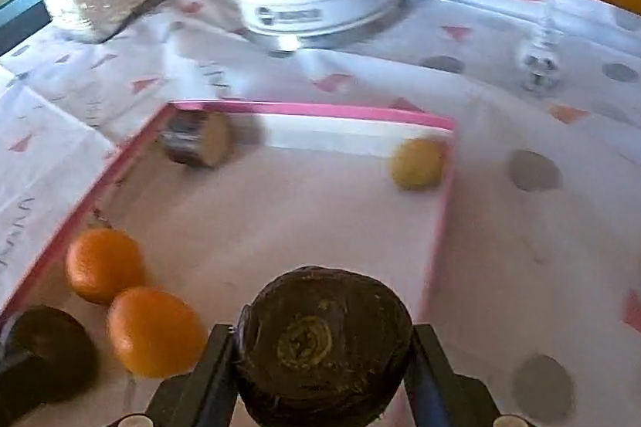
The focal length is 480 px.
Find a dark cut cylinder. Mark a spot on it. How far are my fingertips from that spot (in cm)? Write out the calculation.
Where the fingertips would meet: at (325, 339), depth: about 12.9 cm
Dark cut cylinder: at (324, 340), depth: about 10.5 cm
Ahead = object depth - fingertip depth = 10.5 - 12.9 = -2.4 cm
Right of the fingertips: about 0.0 cm
Down from the fingertips: about -0.6 cm
Total distance = sqrt(ahead^2 + right^2 + down^2) = sqrt((-2.4)^2 + 0.0^2 + (-0.6)^2) = 2.5 cm
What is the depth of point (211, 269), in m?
0.230
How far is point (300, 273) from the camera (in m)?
0.117
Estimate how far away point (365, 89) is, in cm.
30.9
